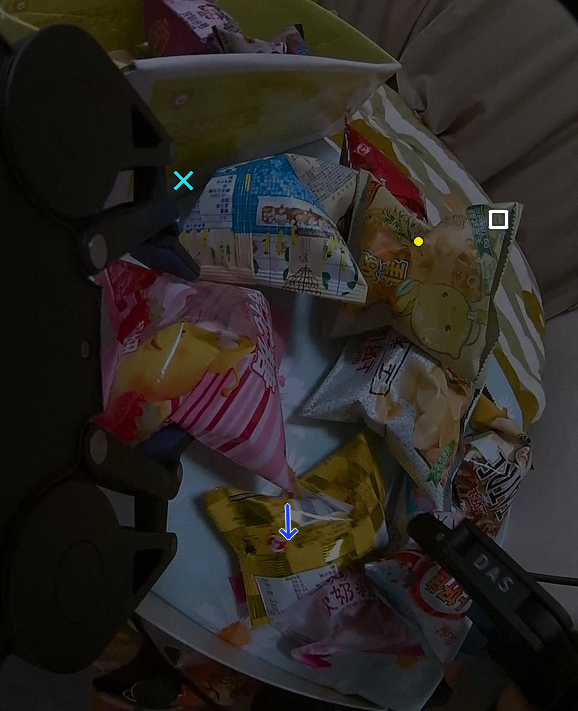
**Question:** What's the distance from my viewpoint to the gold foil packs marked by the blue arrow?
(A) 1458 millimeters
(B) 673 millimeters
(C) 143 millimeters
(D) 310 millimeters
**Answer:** C

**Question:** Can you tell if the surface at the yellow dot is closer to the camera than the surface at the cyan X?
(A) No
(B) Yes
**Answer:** B

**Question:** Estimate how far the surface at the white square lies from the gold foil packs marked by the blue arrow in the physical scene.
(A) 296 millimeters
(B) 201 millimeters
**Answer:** B

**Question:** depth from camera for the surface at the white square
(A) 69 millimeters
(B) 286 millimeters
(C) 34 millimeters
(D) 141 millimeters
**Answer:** D

